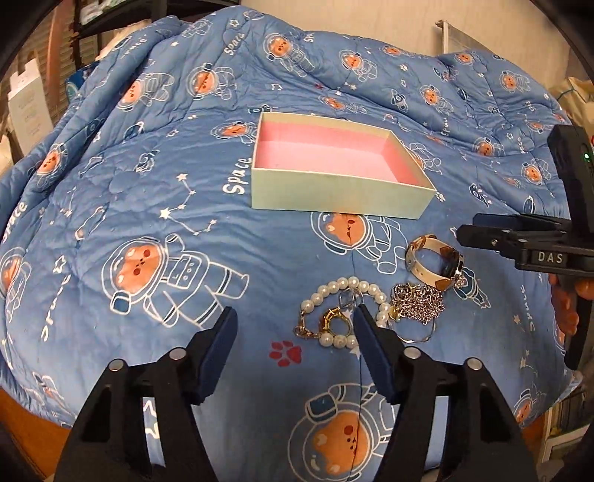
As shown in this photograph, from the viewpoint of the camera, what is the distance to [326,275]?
184 mm

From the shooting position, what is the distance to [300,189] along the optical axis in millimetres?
205

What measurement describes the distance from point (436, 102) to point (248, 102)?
0.526 m

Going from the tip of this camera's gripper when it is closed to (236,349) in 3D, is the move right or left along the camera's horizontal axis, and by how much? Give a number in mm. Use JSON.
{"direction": "left", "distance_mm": 39}

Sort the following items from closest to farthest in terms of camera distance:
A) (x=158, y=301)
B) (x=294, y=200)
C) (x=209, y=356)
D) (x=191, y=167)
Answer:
(x=209, y=356) → (x=158, y=301) → (x=294, y=200) → (x=191, y=167)

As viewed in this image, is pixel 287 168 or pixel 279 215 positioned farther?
pixel 287 168

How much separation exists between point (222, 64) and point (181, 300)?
446 mm

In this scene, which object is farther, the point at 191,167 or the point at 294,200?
the point at 191,167

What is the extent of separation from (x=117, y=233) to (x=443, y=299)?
1.073 feet

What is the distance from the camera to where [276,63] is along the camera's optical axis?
15.01 inches

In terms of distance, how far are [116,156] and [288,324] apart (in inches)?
14.39

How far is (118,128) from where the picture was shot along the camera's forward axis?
0.888 feet

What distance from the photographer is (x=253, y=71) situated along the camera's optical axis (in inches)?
14.71

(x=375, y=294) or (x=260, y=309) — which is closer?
(x=260, y=309)

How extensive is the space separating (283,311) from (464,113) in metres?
0.781

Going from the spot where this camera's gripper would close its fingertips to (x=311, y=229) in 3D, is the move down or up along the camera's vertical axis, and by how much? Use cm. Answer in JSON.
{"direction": "up", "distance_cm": 5.4}

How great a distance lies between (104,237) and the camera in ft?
0.564

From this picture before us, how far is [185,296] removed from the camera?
151 mm

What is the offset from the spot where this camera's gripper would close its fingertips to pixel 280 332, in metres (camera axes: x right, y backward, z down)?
(-0.010, -0.016, 0.021)

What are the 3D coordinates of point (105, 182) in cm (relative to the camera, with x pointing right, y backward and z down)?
(-26.1, -22.0, -9.2)

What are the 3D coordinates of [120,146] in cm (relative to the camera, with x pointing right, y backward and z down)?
(-30.6, -27.6, -17.9)

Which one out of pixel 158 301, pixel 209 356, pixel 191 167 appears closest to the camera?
pixel 209 356

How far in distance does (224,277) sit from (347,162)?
0.755 feet

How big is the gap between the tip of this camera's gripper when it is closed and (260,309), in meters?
0.036

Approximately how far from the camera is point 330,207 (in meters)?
0.225

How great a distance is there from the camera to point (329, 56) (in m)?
0.397

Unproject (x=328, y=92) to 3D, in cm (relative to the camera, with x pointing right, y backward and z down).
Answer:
(7.8, -45.6, -38.4)
